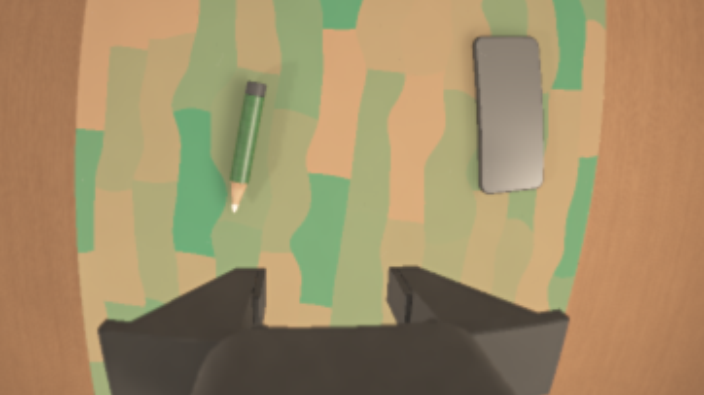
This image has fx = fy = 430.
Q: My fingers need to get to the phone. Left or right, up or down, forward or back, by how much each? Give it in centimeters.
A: 18.9 to the right, 5.5 up, 24.1 forward
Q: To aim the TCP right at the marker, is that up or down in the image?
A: up
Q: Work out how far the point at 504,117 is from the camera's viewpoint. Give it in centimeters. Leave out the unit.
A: 36.7
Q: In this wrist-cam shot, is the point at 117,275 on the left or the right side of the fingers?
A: left
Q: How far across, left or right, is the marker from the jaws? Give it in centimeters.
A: 5.3 to the left
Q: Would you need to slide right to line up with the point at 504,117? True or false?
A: True.
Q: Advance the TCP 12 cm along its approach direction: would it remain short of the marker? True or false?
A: True.
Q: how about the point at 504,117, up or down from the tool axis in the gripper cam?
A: up
